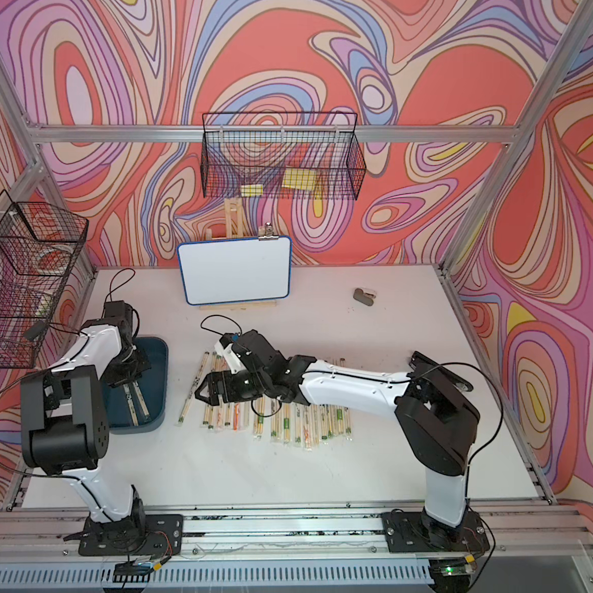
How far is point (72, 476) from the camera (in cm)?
51.9
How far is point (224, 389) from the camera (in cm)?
74.7
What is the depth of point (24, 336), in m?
0.740
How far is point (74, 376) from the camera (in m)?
0.493
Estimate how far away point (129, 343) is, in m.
0.737
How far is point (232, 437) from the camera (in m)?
0.887
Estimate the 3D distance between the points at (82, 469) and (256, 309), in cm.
67.9
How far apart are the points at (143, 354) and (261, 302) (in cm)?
37.7
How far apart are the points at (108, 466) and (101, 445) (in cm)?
10.8
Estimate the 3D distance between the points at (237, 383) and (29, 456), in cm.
38.1
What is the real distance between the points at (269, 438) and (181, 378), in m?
0.270
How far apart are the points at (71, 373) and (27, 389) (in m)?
0.054
